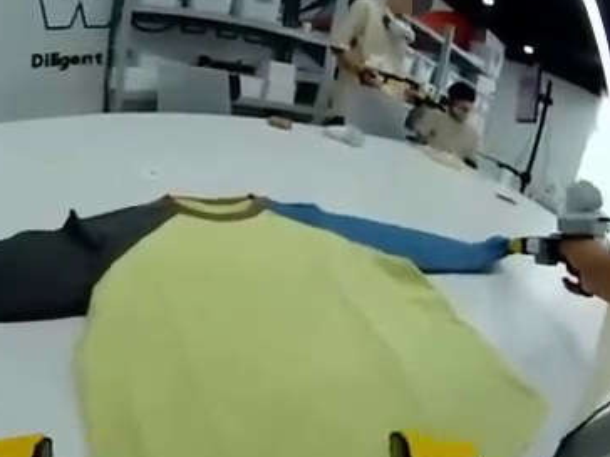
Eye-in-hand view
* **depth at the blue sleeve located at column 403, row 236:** 51.2 centimeters
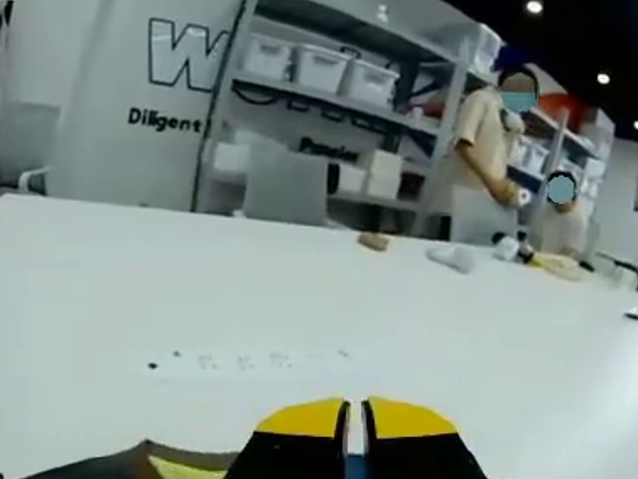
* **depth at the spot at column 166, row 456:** 21.4 centimeters
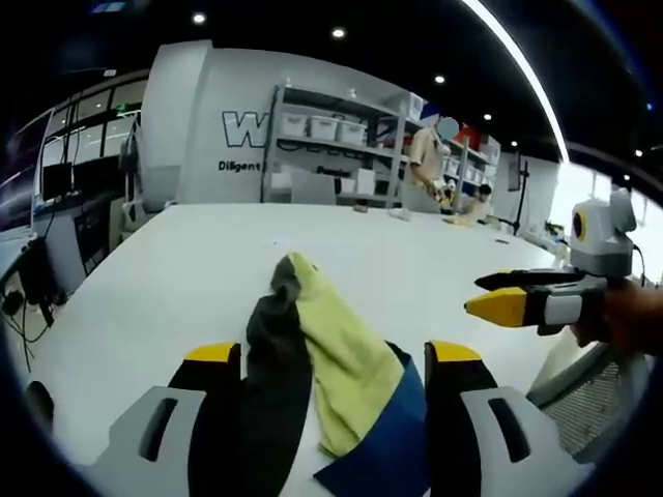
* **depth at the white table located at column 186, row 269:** 36.9 centimeters
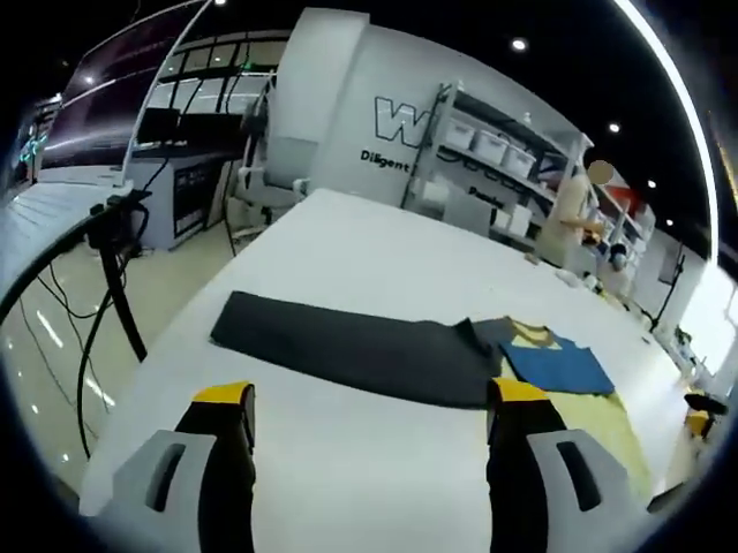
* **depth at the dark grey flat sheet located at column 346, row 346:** 24.7 centimeters
